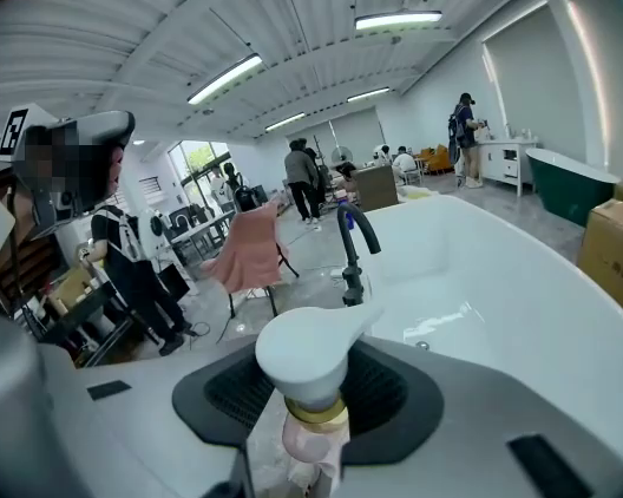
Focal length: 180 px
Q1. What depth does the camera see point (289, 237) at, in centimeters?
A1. 310 cm.

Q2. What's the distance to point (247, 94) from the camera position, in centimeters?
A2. 266 cm.

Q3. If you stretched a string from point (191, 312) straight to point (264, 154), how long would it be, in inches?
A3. 192 in.

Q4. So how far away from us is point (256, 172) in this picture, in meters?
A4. 5.20 m.

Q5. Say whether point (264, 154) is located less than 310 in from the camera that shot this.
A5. Yep.

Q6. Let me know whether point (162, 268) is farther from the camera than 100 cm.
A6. Yep.

